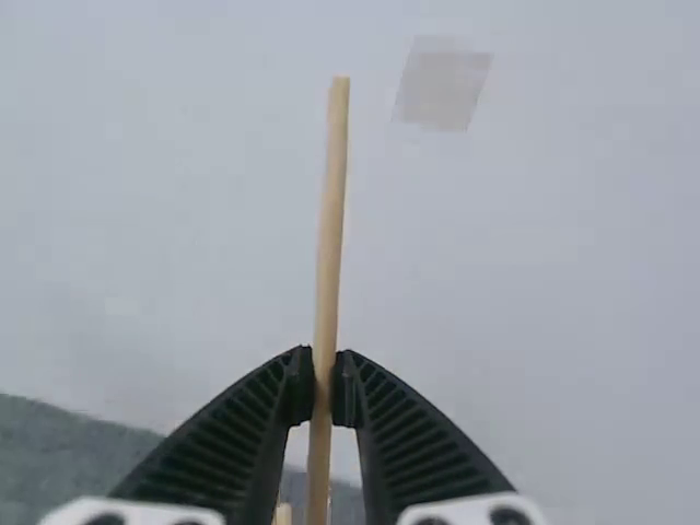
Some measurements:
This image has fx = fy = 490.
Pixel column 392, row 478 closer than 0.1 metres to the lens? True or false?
true
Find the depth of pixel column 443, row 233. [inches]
The camera is 15.8 inches from pixel column 443, row 233.
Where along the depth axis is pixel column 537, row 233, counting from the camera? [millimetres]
Around 391 millimetres.
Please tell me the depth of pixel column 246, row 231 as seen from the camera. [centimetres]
I'd say 42.1 centimetres.
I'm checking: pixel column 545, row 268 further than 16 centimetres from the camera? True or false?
true
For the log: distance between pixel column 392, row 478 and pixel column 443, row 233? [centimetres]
That's roughly 32.8 centimetres.
